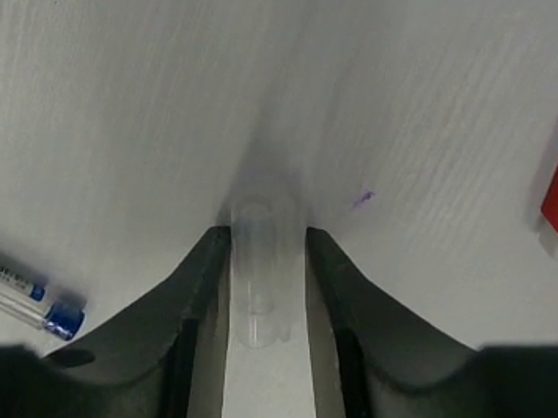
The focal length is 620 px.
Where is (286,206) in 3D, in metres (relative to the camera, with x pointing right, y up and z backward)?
(0.002, 0.001, -0.147)

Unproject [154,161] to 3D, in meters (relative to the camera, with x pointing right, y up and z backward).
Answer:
(-0.028, 0.011, -0.138)

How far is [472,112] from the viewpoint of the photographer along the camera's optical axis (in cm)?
13.7

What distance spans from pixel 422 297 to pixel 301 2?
0.280 ft

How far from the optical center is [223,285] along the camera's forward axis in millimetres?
151

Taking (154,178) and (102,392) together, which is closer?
(102,392)

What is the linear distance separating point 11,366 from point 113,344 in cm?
4.3

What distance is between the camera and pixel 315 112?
5.29 inches

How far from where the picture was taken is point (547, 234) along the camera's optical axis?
0.152m

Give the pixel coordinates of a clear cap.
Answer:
(258, 274)

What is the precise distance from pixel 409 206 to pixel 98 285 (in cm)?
8.0

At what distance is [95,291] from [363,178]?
0.073m

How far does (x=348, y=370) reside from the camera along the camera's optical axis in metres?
0.078

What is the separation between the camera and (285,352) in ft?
0.568

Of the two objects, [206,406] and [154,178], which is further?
[154,178]

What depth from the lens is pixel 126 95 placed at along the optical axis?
129 mm

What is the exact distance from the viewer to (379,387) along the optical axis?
58mm

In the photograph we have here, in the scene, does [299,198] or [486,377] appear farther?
[299,198]
